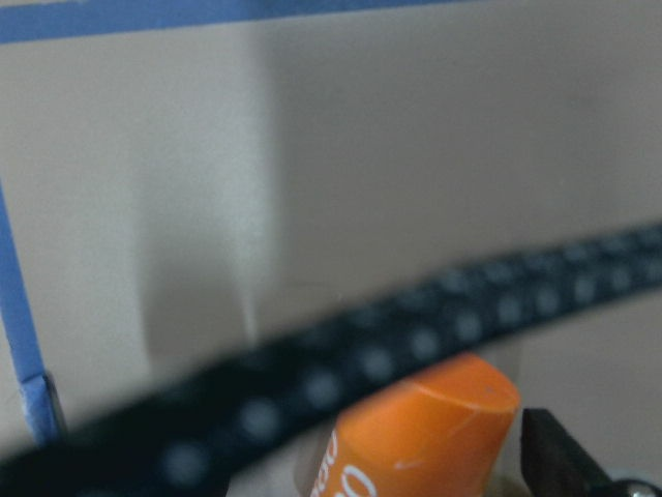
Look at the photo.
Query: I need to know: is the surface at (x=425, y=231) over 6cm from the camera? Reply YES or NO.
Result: YES
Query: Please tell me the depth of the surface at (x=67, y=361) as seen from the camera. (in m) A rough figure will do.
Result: about 0.17m
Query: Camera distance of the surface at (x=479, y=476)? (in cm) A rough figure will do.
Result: about 13cm
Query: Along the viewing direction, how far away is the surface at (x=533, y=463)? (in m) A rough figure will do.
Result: about 0.14m
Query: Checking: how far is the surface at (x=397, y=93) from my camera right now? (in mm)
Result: about 150mm
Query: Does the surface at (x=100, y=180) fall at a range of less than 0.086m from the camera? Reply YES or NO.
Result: NO
